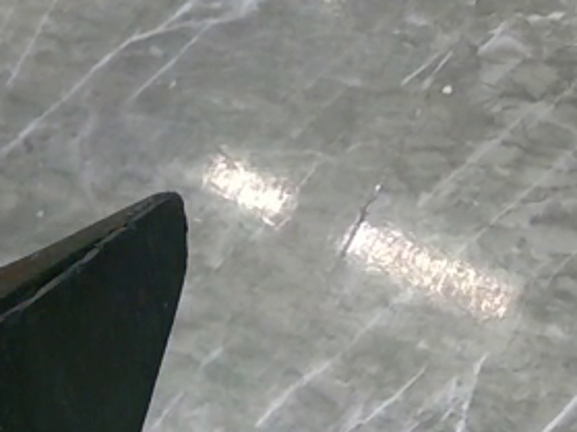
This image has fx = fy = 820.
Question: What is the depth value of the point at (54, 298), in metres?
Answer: That's 0.109 metres.

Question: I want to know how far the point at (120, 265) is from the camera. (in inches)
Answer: Roughly 5.1 inches from the viewpoint.

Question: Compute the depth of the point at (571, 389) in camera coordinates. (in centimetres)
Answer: Looks like 32.6 centimetres.

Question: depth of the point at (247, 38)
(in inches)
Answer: Somewhere near 16.8 inches.

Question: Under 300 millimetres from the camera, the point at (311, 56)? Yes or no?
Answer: no

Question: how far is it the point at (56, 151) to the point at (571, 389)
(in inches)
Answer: That's roughly 10.9 inches.

